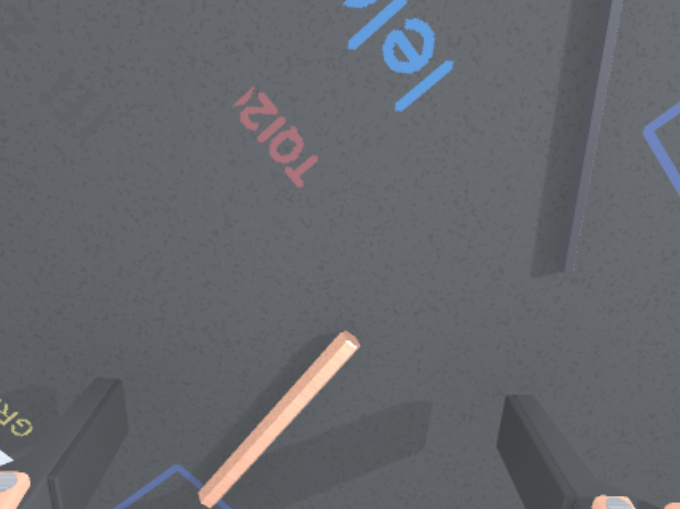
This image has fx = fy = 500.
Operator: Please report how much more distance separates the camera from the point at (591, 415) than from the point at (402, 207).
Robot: 2.5 cm
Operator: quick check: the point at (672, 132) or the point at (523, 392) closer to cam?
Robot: The point at (672, 132)
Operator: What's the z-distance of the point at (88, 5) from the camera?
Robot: 11.0 cm
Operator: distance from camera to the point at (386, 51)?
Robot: 11.6 cm
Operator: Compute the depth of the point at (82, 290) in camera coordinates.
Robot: 13.4 cm
